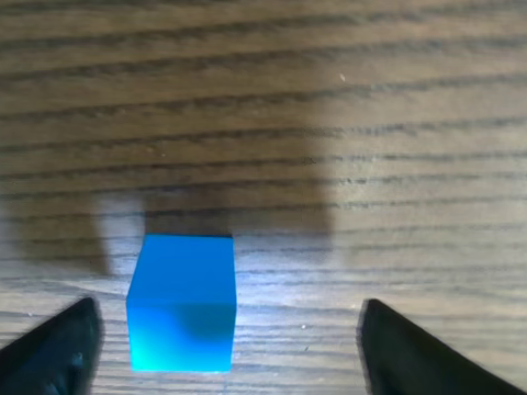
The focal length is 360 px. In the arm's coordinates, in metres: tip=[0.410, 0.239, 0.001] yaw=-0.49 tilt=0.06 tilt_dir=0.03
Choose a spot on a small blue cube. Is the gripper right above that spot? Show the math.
Small blue cube: pixel (180, 301)
Where the gripper would land: (230, 311)
Offset right in the picture ≈ -0.012 m
Offset up in the picture ≈ 0.013 m
Picture right, in the arm's axes = (cos(yaw), sin(yaw)) = (cos(-0.49), sin(-0.49)) = (0.882, -0.471)
Picture up, in the arm's axes = (-sin(yaw), cos(yaw)) = (0.471, 0.882)
Move = offset right * picture right + offset up * picture up = -0.012 * (0.882, -0.471) + 0.013 * (0.471, 0.882) = (-0.004, 0.017) m
Target = tip + move = (0.410, 0.239) + (-0.004, 0.017) = (0.406, 0.256) m
Length of the move = sqrt((-0.004)^2 + 0.017^2) = 0.017 m
Lined up (within 0.02 m)? 0.017 < 0.02, so yes
